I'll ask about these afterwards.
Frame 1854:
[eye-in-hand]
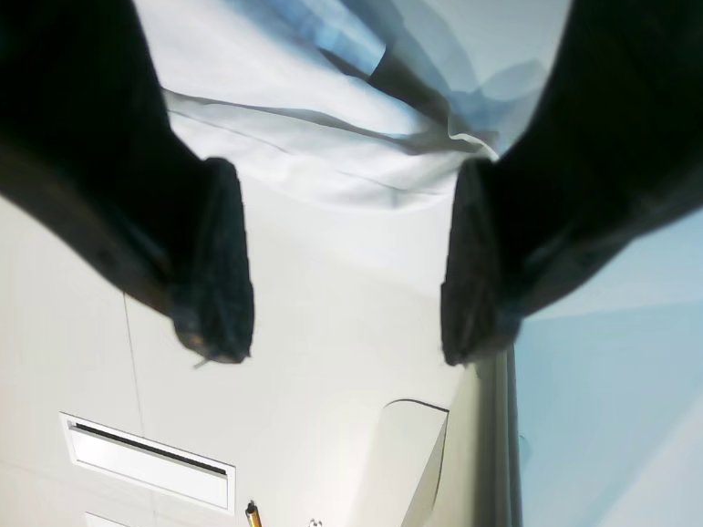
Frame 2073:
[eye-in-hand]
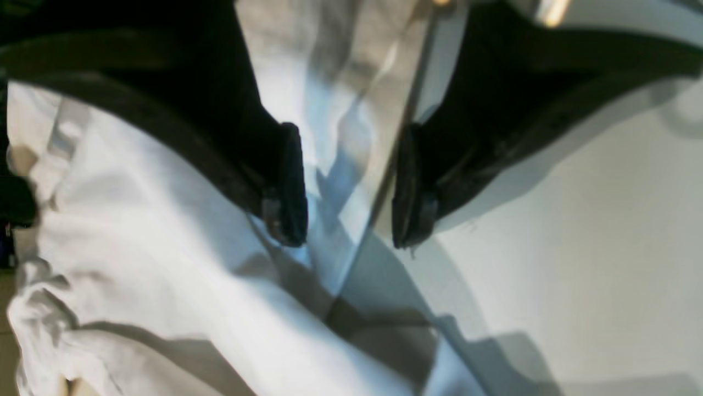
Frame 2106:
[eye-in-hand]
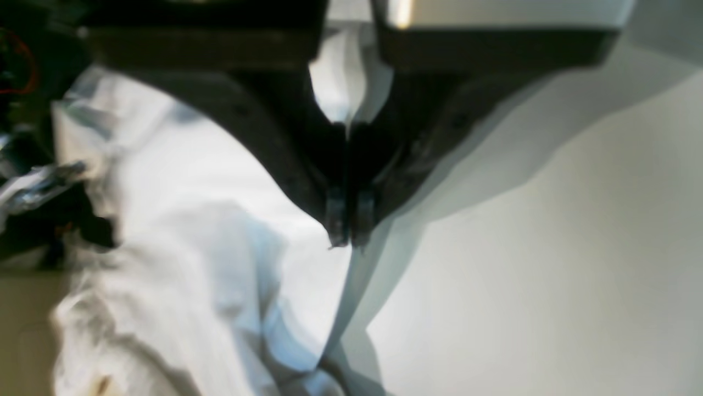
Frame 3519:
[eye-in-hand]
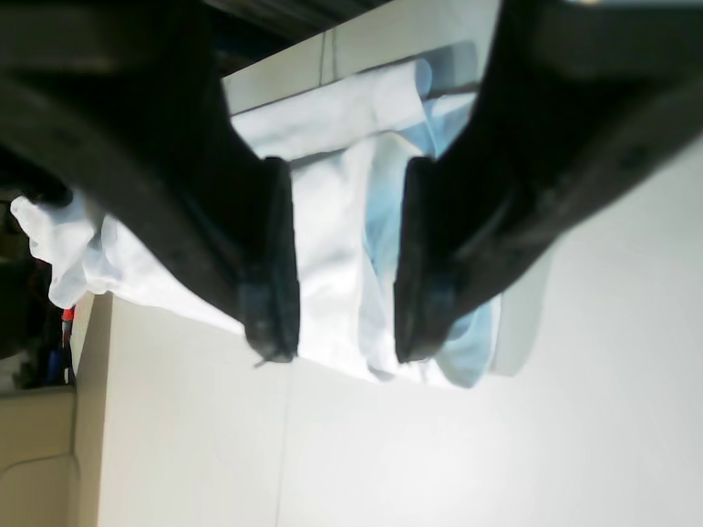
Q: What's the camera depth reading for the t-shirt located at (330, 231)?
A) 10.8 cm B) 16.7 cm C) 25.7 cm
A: C) 25.7 cm
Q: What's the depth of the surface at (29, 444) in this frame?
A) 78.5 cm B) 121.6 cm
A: A) 78.5 cm
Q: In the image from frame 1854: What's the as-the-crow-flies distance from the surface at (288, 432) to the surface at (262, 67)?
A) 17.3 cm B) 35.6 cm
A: B) 35.6 cm
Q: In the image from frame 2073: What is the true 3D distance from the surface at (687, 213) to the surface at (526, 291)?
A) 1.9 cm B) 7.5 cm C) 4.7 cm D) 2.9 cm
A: C) 4.7 cm
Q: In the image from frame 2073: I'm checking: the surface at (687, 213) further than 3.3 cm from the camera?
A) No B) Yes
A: B) Yes
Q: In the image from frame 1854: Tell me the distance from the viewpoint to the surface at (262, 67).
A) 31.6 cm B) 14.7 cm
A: A) 31.6 cm
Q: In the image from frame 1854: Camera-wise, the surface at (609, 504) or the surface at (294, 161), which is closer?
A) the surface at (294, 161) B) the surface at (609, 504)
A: A) the surface at (294, 161)
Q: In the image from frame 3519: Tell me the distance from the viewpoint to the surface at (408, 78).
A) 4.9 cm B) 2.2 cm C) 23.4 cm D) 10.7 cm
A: C) 23.4 cm
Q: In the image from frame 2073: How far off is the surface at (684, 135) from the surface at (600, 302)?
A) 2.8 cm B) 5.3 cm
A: B) 5.3 cm
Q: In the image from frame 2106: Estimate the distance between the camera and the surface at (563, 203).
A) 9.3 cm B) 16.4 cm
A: A) 9.3 cm
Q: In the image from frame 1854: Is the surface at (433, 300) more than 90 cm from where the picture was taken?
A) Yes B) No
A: B) No
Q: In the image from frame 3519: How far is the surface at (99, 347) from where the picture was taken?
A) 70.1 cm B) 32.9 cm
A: A) 70.1 cm
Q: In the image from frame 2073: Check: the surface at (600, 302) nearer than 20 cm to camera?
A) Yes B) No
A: A) Yes
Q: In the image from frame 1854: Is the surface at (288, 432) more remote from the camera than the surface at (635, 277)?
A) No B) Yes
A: B) Yes
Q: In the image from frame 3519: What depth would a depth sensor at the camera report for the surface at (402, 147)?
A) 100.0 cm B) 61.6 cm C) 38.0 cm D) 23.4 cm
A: D) 23.4 cm
